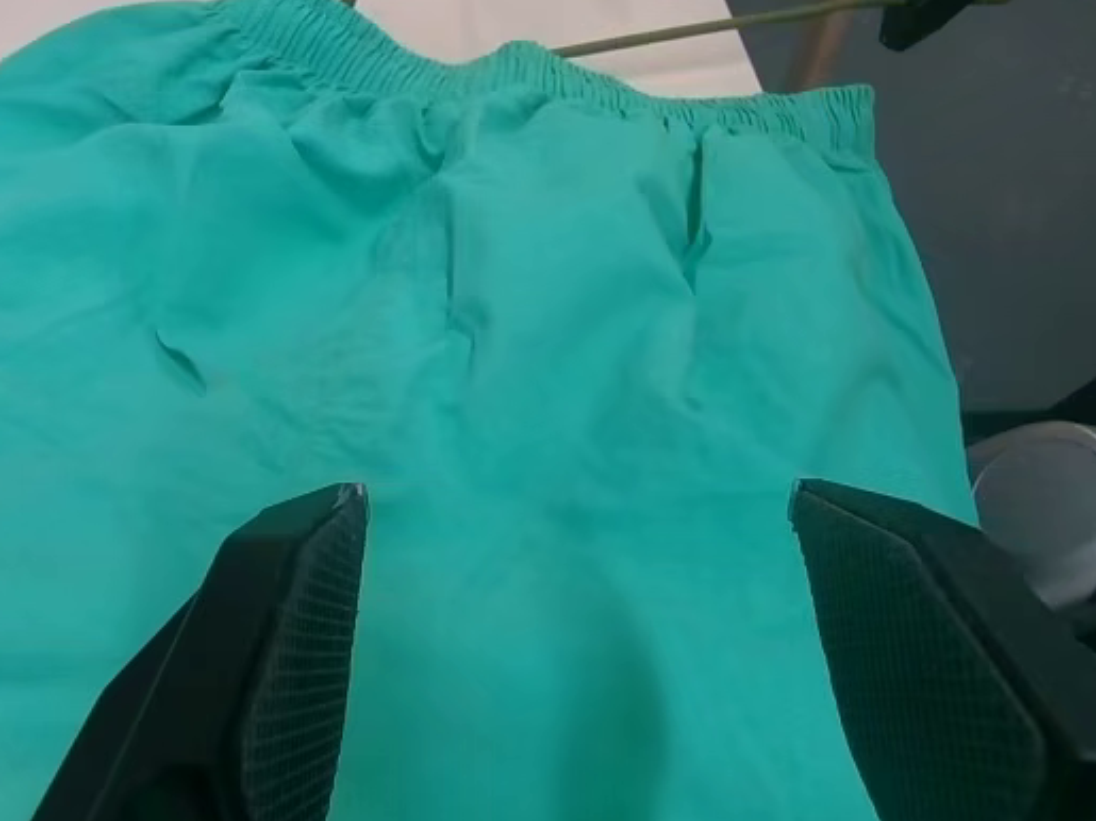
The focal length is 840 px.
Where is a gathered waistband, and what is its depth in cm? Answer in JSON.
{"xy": [296, 22], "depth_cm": 26.8}
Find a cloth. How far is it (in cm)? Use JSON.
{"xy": [226, 256], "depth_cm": 21.7}
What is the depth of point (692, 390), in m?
0.187
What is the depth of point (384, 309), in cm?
20.3
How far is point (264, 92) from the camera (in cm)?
25.1
